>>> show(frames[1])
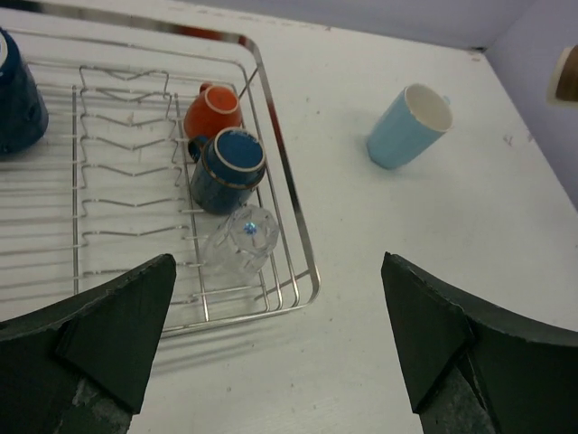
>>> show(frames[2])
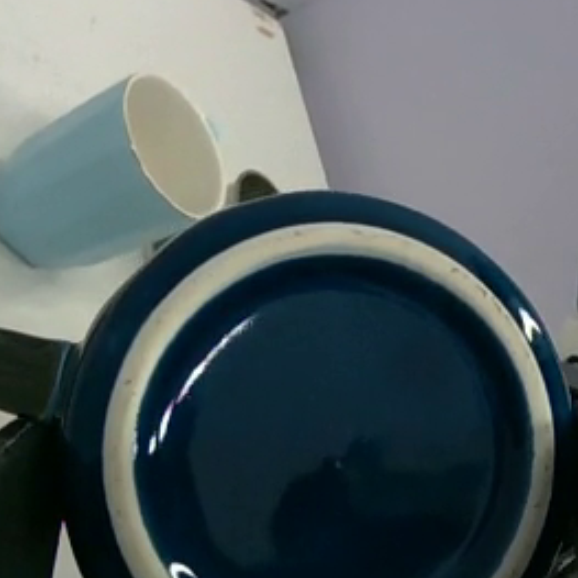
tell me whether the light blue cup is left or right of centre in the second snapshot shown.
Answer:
left
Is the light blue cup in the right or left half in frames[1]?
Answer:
right
